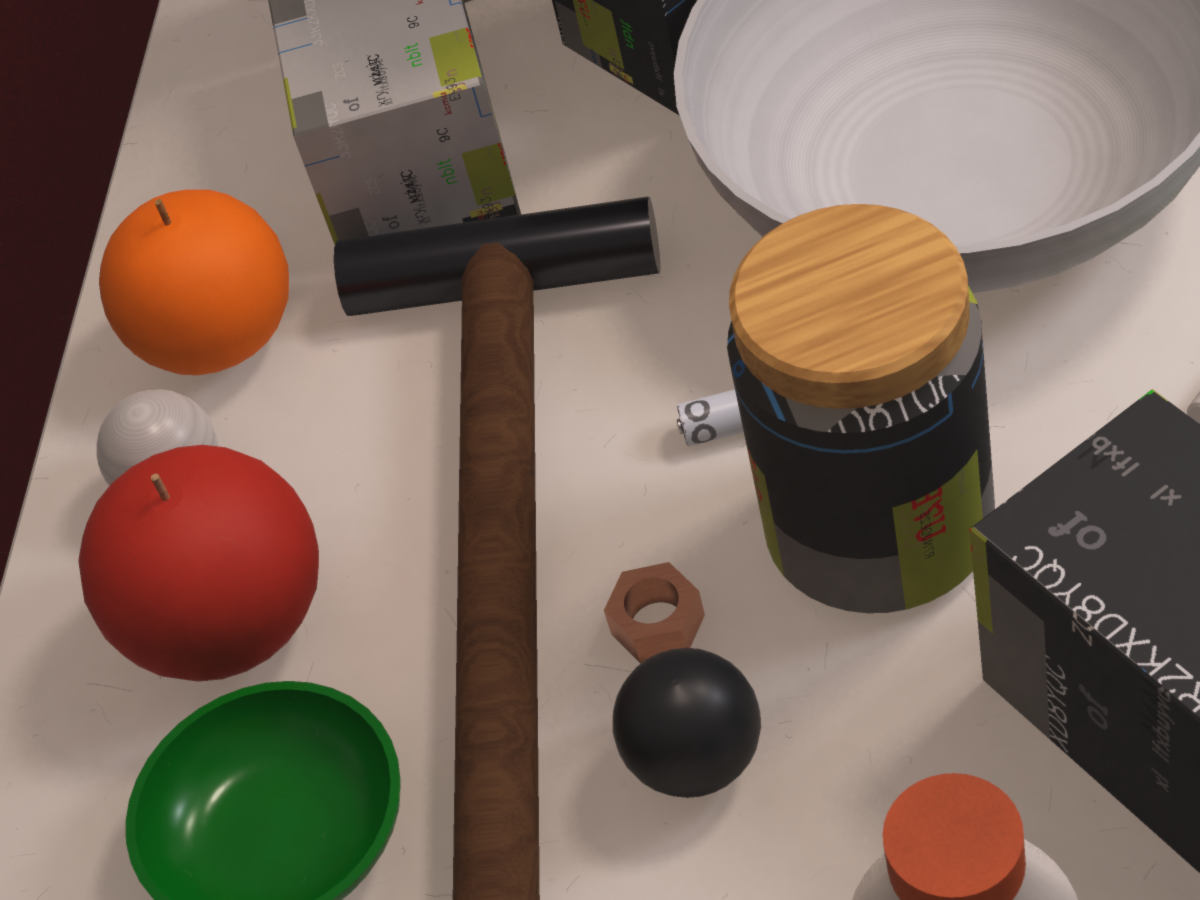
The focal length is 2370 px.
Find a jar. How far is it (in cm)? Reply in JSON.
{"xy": [863, 405], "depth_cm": 64.0}
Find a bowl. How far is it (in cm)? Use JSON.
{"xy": [265, 798], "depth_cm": 71.2}
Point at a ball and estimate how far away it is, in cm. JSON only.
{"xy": [686, 722], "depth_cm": 66.1}
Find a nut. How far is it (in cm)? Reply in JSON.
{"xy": [646, 593], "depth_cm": 73.1}
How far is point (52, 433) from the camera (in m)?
0.825
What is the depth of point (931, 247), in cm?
65.4
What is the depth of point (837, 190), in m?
0.824
